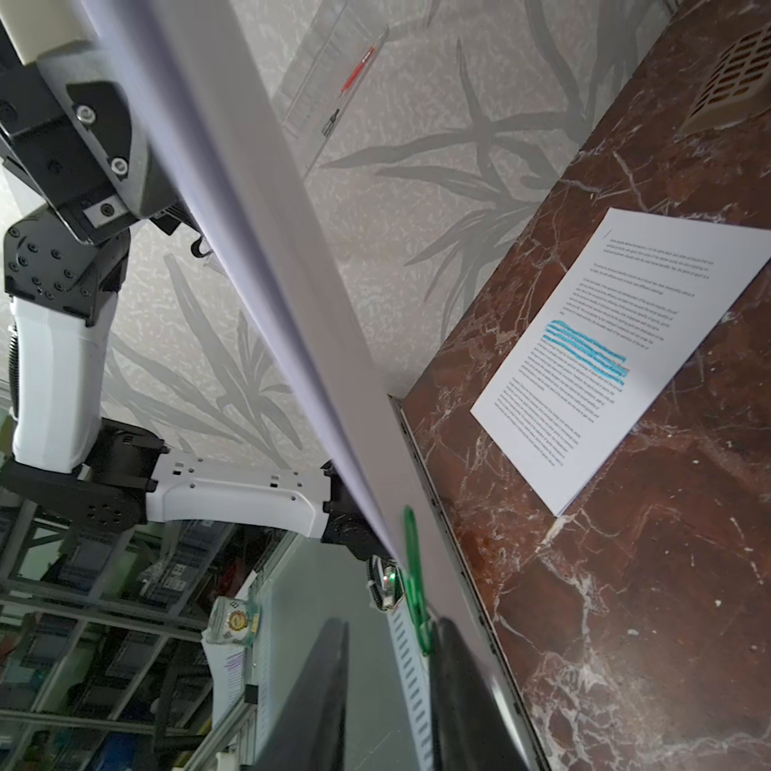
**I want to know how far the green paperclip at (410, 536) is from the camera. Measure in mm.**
110 mm

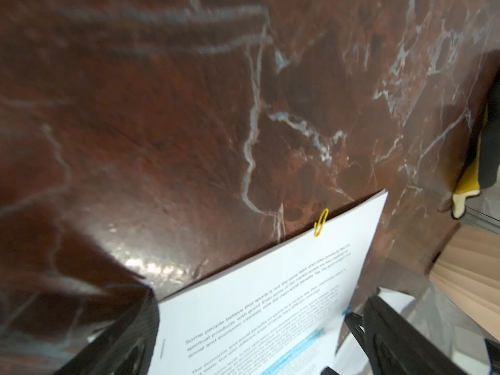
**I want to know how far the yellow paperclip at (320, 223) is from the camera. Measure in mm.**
152 mm

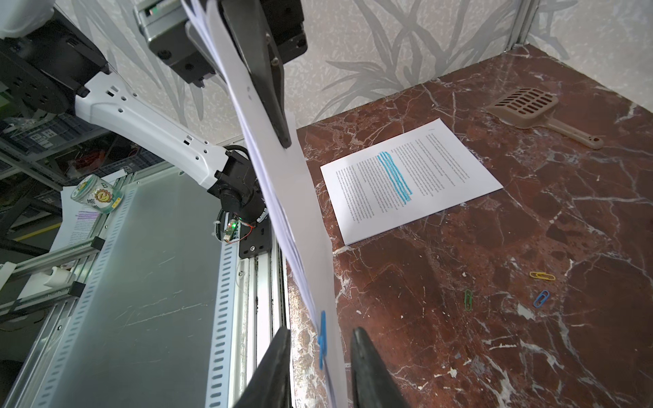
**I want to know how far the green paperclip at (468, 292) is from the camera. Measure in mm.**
339 mm

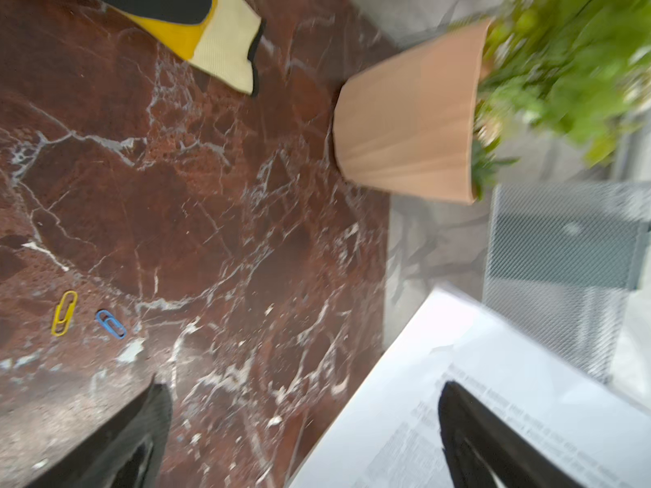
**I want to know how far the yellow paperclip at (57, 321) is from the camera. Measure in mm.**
182 mm

